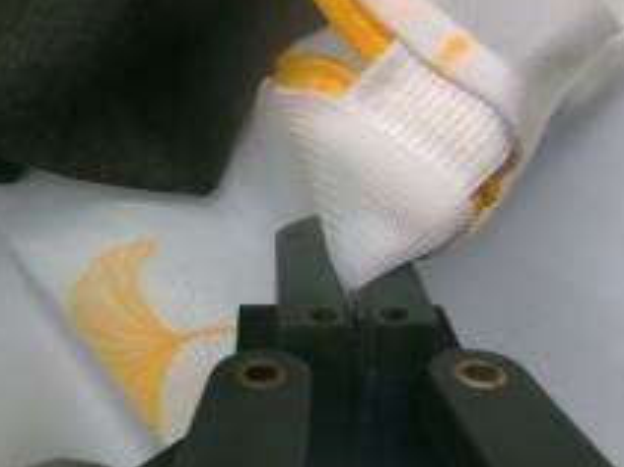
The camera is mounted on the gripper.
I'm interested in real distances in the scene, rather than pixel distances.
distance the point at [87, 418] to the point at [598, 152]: 14.7 cm
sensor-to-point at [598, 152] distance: 17.6 cm
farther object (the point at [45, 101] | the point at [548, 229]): The point at [548, 229]
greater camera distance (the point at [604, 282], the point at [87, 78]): The point at [604, 282]
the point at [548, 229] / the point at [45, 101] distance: 12.2 cm
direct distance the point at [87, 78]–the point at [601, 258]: 12.7 cm
